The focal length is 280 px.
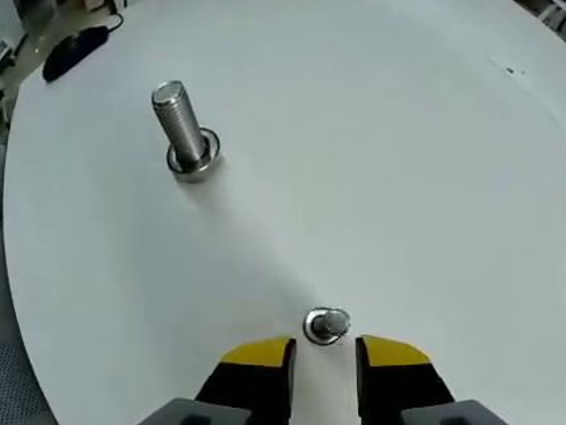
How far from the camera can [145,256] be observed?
15.8cm

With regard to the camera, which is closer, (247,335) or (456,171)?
(247,335)

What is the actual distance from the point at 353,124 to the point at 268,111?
64 millimetres

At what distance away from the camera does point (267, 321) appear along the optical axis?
0.142 metres

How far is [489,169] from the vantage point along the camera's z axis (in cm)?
17.8

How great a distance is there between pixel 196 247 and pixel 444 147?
19.0 centimetres

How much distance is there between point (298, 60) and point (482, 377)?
0.286 meters

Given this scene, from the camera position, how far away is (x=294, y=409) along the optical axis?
121 mm

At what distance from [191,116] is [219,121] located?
0.205ft

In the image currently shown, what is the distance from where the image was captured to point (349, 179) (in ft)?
0.577

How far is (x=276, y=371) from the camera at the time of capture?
77 millimetres

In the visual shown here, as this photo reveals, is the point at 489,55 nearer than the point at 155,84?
No

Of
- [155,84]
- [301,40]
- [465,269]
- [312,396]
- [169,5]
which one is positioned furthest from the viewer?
[169,5]

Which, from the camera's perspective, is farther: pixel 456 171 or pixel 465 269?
pixel 456 171

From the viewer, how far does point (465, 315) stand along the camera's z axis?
13.6 centimetres

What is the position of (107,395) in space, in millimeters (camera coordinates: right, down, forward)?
(-113, 111, 121)

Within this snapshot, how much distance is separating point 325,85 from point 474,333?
0.213 m

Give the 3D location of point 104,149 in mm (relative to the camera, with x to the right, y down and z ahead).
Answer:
(-149, -51, 195)

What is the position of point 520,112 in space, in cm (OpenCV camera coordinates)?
(25.4, -11.2, 21.1)

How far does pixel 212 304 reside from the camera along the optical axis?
14.6 cm

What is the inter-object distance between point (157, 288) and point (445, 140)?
228 millimetres

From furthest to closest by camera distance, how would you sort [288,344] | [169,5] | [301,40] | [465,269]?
1. [169,5]
2. [301,40]
3. [465,269]
4. [288,344]

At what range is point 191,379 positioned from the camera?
0.129 metres
